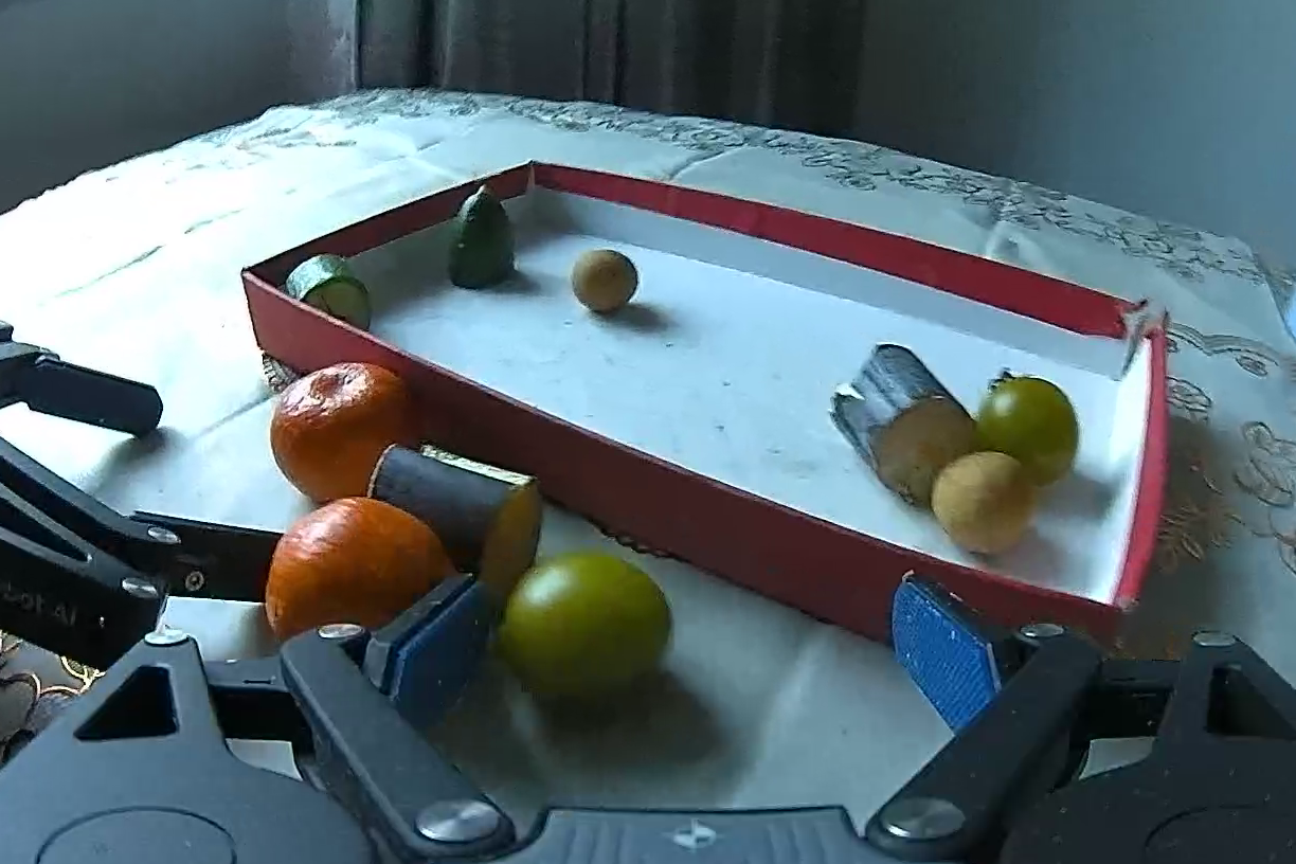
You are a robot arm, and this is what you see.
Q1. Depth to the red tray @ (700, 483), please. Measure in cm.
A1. Estimated at 18 cm.

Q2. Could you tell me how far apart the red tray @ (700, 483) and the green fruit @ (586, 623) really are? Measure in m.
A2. Just about 0.05 m.

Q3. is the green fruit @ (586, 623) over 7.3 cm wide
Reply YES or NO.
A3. NO

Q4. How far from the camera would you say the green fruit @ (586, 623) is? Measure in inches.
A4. It's roughly 6 in from the lens.

